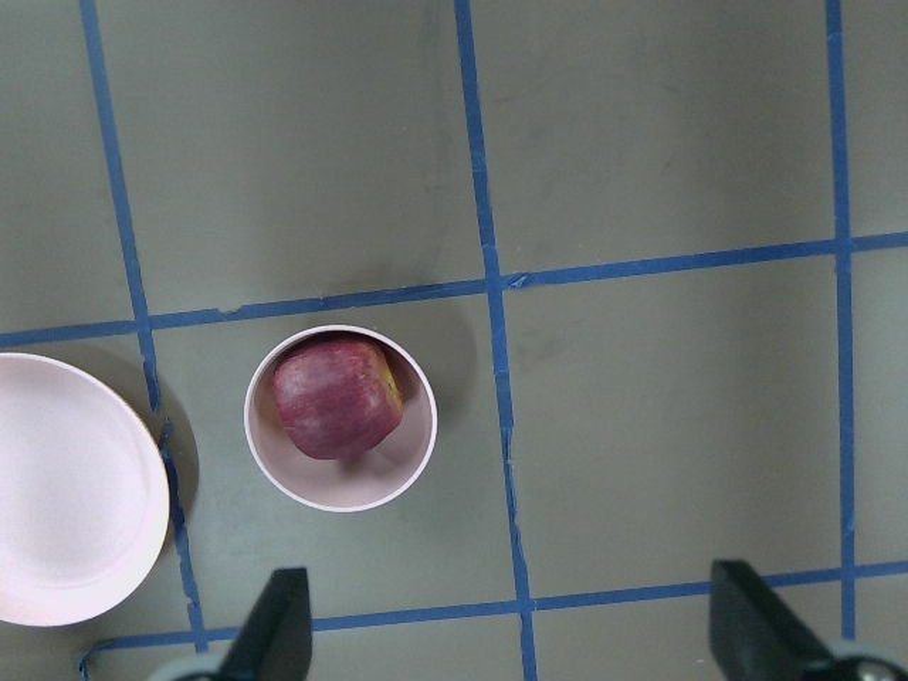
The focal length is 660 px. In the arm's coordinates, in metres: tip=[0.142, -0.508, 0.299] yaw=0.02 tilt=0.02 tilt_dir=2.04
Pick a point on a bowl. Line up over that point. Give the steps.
Bowl: pixel (361, 483)
Where the gripper would land: (481, 387)
Error right in the picture ≈ -0.081 m
Error up in the picture ≈ -0.057 m
Picture right, in the arm's axes = (cos(yaw), sin(yaw)) = (cos(0.02), sin(0.02)) = (1.000, 0.020)
Picture up, in the arm's axes = (-sin(yaw), cos(yaw)) = (-0.020, 1.000)
Move = error right × picture right + error up × picture up = -0.081 × (1.000, 0.020) + (-0.057) × (-0.020, 1.000) = (-0.080, -0.059) m
New position = tip + move = (0.142, -0.508) + (-0.080, -0.059) = (0.062, -0.567) m
Distance to move = √((-0.080)² + (-0.059)²) = 0.099 m
Already lined up (within 0.02 m)? 0.099 ≥ 0.02, so no
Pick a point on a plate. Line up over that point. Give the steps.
Plate: pixel (82, 478)
Where the gripper would land: (481, 387)
Error right in the picture ≈ -0.282 m
Error up in the picture ≈ -0.058 m
Picture right, in the arm's axes = (cos(yaw), sin(yaw)) = (cos(0.02), sin(0.02)) = (1.000, 0.020)
Picture up, in the arm's axes = (-sin(yaw), cos(yaw)) = (-0.020, 1.000)
Move = error right × picture right + error up × picture up = -0.282 × (1.000, 0.020) + (-0.058) × (-0.020, 1.000) = (-0.281, -0.064) m
New position = tip + move = (0.142, -0.508) + (-0.281, -0.064) = (-0.139, -0.572) m
Distance to move = √((-0.281)² + (-0.064)²) = 0.288 m
Already lined up (within 0.02 m)? 0.288 ≥ 0.02, so no
